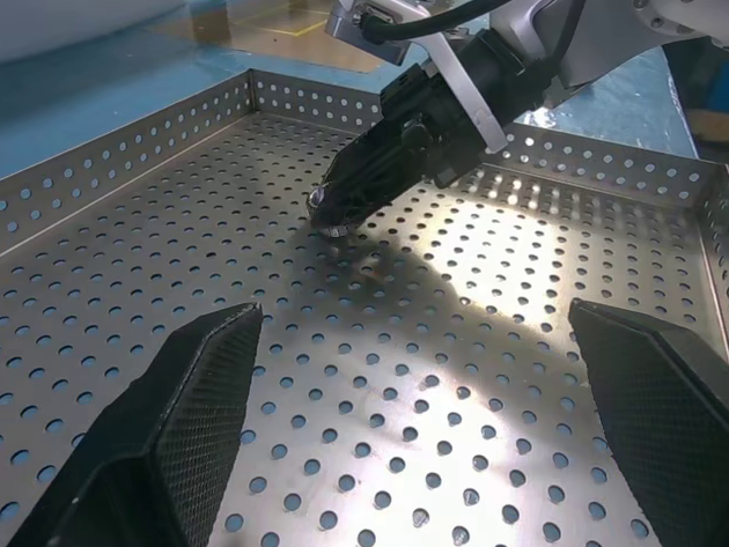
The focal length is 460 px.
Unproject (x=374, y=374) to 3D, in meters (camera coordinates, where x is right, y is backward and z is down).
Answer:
(0.005, -0.207, 0.046)

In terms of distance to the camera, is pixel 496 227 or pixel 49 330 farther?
pixel 496 227

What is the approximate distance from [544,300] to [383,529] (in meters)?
0.151

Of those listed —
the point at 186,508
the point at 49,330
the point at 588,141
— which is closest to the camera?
the point at 186,508

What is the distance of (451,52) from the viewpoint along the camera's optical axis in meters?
0.219

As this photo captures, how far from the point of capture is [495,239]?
0.955 feet

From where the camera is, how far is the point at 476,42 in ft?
0.760

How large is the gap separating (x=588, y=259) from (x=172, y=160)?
12.34 inches

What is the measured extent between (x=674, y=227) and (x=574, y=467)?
0.713 ft

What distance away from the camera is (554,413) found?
0.193 m

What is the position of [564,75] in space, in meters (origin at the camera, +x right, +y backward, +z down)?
(0.102, -0.230, -0.101)

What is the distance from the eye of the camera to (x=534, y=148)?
35.4cm

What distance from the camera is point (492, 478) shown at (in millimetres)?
171

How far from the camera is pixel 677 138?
1.381 ft

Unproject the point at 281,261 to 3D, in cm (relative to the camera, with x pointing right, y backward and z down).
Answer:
(-4.8, -26.7, -0.7)

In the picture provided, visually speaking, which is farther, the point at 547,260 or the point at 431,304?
the point at 547,260

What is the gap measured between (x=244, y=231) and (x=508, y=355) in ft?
0.574

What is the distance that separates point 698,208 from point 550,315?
176 mm

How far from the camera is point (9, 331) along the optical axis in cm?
22.1

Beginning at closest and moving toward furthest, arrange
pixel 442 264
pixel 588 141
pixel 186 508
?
1. pixel 186 508
2. pixel 442 264
3. pixel 588 141

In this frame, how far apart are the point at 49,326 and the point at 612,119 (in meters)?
0.508

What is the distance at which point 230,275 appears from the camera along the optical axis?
0.838ft

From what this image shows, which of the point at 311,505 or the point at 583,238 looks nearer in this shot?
the point at 311,505
